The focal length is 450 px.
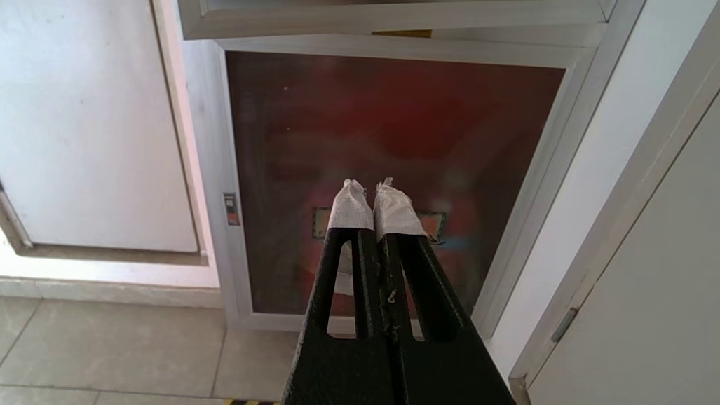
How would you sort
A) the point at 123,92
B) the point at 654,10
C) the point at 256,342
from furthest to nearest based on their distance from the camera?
the point at 256,342 → the point at 123,92 → the point at 654,10

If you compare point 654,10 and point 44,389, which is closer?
point 654,10

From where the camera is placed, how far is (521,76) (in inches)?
29.78

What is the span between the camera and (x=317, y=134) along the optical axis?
814mm

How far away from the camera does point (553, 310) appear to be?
2.904ft

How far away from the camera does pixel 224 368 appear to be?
123.6cm

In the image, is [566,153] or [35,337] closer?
[566,153]

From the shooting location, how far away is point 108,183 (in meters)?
1.133

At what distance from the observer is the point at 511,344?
107.8cm

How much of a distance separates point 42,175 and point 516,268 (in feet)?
3.883

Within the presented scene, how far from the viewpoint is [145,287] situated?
1330 millimetres

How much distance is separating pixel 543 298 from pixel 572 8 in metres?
0.545

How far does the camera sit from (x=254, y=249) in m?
0.990

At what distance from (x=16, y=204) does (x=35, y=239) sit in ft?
0.430

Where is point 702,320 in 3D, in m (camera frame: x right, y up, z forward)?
(0.424, -0.147, 0.576)

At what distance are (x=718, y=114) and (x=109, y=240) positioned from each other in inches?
53.28

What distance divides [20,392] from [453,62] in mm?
1309

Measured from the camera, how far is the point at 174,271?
1.289 meters

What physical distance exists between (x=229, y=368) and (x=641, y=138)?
3.630 ft

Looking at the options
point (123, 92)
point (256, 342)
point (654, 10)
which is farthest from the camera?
point (256, 342)

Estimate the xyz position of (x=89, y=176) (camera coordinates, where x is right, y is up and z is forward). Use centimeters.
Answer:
(-69.1, 6.7, 111.6)

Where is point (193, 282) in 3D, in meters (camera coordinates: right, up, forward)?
(-0.500, -0.241, 1.324)
